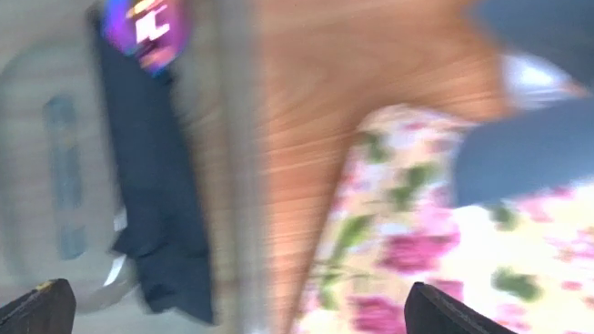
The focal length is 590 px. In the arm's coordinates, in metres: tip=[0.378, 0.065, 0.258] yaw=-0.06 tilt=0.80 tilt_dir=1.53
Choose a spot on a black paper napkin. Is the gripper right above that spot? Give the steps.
Black paper napkin: at (162, 202)
Going straight down, the gripper lands at: (252, 222)
Gap right in the picture ≈ -0.059 m
Gap up in the picture ≈ 0.013 m
Picture right, in the arm's axes = (cos(yaw), sin(yaw)) = (cos(-0.06), sin(-0.06)) = (0.998, -0.060)
Picture up, in the arm's axes = (-sin(yaw), cos(yaw)) = (0.060, 0.998)
Move = gap right × picture right + gap up × picture up = -0.059 × (0.998, -0.060) + 0.013 × (0.060, 0.998) = (-0.058, 0.017) m
Target = tip + move = (0.378, 0.065) + (-0.058, 0.017) = (0.320, 0.082) m
Distance to move = √((-0.058)² + 0.017²) = 0.060 m
Lined up (within 0.02 m)? 0.060 ≥ 0.02, so no
